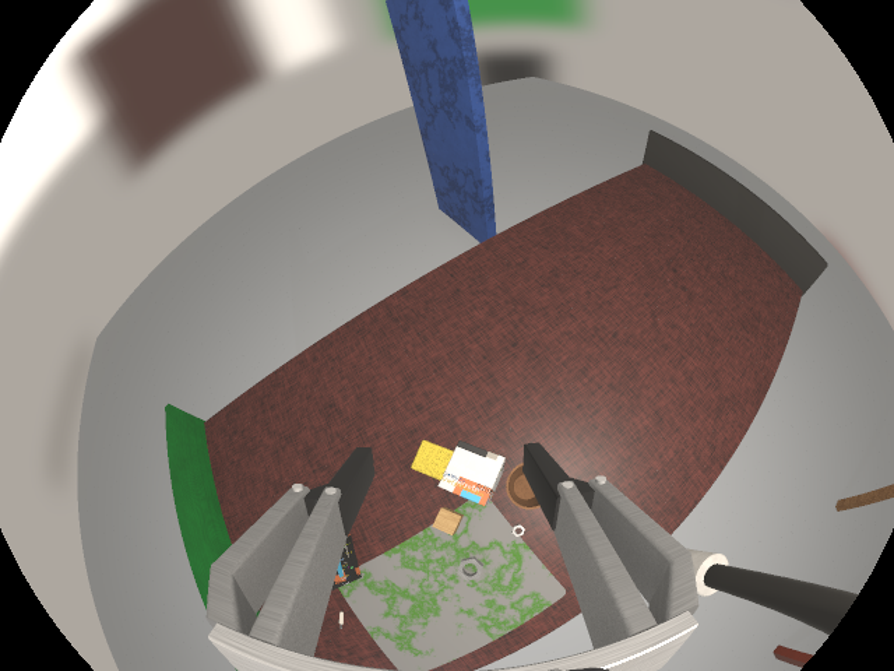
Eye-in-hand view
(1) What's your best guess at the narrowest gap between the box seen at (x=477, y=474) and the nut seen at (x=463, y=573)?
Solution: Roughly 10.4 cm
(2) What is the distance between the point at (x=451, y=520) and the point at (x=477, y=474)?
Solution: Roughly 18.0 cm
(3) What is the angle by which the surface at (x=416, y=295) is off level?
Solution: Roughly 0 degrees
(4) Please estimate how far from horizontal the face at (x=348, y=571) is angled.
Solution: Roughly 90 degrees
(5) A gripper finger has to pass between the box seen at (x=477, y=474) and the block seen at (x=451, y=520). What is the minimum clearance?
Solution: Roughly 3.9 cm
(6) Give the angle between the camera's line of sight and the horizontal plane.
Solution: Roughly 58 degrees
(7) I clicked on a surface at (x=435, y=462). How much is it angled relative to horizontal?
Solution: Roughly 0 degrees
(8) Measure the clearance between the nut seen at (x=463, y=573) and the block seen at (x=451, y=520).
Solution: Roughly 5.1 cm
